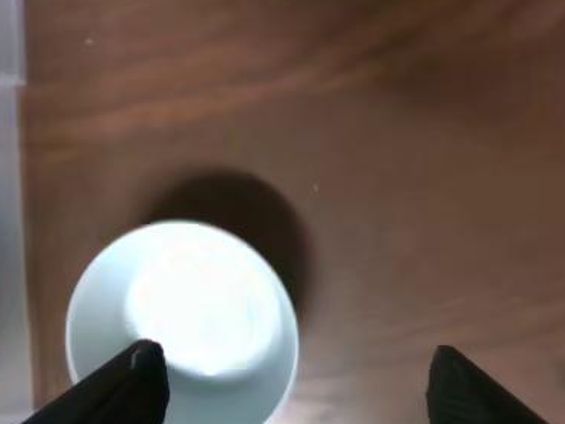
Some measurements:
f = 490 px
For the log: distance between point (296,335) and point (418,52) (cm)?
17 centimeters
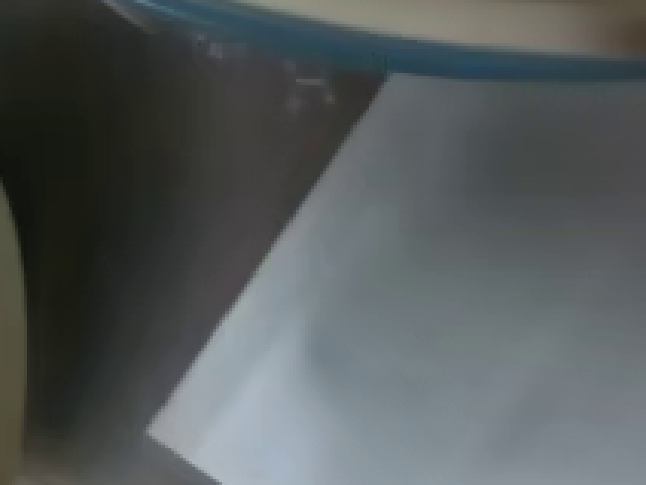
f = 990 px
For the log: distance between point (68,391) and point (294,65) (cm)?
6 centimeters
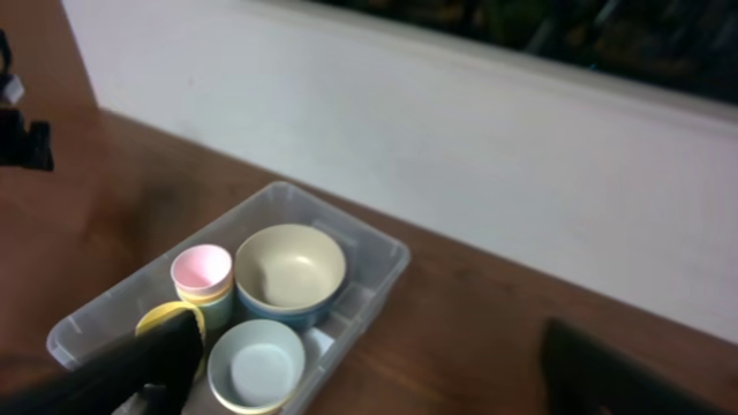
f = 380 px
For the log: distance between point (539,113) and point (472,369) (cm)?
42 centimeters
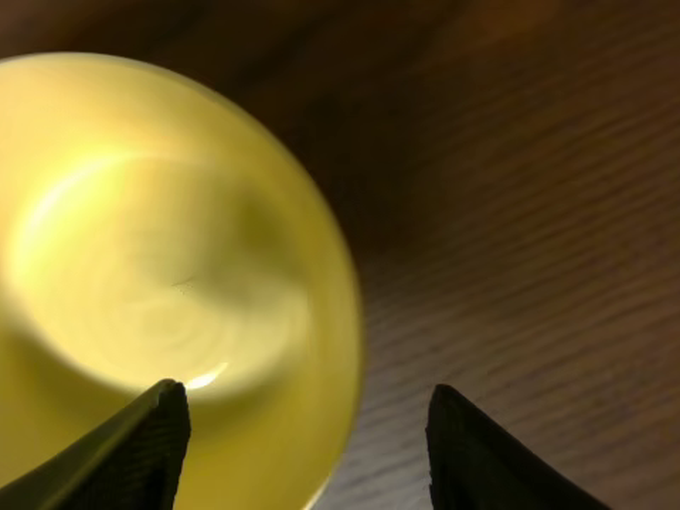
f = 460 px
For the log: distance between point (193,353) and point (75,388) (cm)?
4 centimeters
